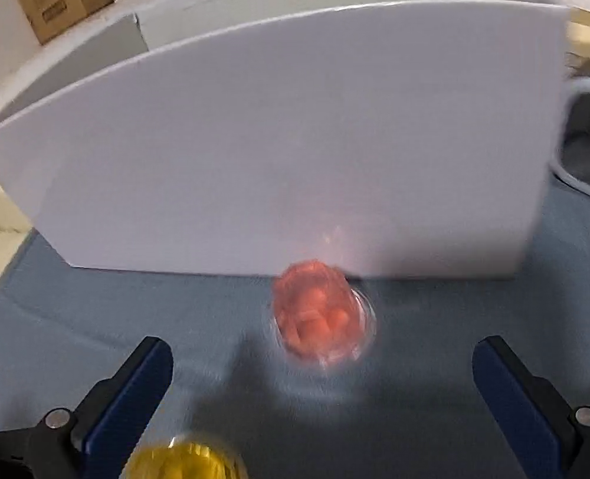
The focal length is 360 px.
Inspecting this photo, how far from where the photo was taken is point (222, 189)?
134 millimetres

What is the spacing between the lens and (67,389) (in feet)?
0.536

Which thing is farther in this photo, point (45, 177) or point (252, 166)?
point (45, 177)

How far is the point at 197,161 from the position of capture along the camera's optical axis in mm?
124

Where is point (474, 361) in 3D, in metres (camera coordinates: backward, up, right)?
(-0.101, -0.039, 0.057)

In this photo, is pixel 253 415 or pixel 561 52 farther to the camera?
pixel 253 415

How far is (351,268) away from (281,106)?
8.3 cm

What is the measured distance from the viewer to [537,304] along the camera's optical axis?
0.131 m

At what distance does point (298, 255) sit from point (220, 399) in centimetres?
7.2

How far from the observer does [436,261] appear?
0.143 m

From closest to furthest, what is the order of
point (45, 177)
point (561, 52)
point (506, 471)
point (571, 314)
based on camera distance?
point (561, 52)
point (506, 471)
point (571, 314)
point (45, 177)

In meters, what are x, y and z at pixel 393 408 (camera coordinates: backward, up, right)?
(-0.123, -0.064, 0.037)

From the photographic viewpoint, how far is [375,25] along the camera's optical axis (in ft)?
0.248

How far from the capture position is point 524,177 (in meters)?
0.100

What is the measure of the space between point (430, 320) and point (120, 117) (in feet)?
0.476

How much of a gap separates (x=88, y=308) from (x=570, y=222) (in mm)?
282

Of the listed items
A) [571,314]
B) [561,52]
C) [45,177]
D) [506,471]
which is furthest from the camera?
[45,177]

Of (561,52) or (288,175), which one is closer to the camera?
(561,52)

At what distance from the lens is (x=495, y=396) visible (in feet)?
0.278

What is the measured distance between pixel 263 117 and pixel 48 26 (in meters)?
0.910

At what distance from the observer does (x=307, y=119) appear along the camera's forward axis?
0.336ft

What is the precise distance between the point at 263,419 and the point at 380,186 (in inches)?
3.97

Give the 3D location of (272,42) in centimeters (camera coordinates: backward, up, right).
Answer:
(-8.4, 5.1, -0.7)
